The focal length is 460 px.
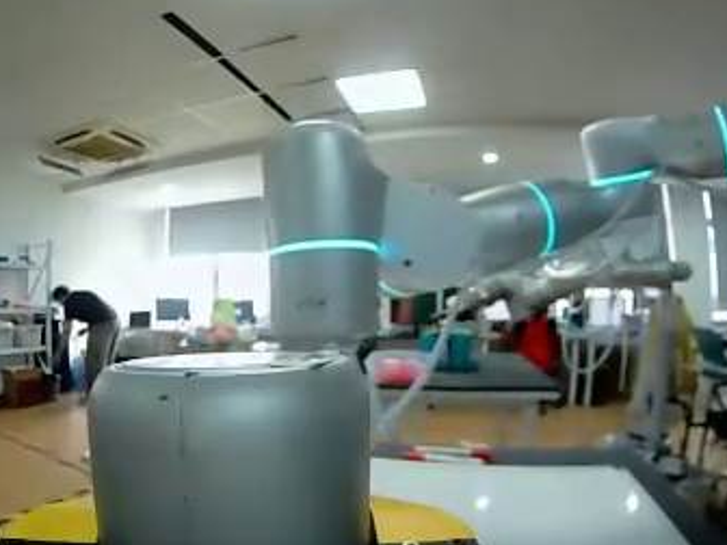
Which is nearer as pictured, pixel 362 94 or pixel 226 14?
pixel 226 14

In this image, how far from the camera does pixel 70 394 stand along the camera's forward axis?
406.1cm

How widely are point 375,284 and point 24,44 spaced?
2.902 metres

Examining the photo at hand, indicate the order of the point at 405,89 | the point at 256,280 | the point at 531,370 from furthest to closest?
the point at 256,280
the point at 405,89
the point at 531,370

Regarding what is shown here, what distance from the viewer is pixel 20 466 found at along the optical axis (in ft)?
6.618

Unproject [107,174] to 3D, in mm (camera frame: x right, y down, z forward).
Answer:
(-2826, -1175, 4509)

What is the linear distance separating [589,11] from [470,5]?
2.468 ft

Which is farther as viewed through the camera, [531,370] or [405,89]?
[405,89]

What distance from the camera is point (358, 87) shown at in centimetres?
322.9

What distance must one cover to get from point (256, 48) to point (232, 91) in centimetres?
63.5

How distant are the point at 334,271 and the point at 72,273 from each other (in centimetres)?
538.4

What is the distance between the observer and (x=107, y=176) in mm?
4504

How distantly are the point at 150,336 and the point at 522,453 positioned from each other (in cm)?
502.0

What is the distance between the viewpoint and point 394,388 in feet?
5.351

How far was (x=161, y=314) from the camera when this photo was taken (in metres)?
5.125

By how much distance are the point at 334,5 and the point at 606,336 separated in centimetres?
391.3

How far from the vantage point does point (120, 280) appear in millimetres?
5158

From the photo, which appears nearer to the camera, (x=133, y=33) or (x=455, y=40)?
(x=133, y=33)

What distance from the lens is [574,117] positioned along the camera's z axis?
3.623 m

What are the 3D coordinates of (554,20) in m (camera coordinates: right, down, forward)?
(1.253, -1.496, 2.309)

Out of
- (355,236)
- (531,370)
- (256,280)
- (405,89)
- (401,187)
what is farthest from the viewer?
(256,280)

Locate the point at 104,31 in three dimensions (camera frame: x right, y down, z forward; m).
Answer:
(-1.403, -1.470, 2.104)

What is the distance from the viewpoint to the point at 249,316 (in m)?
5.029
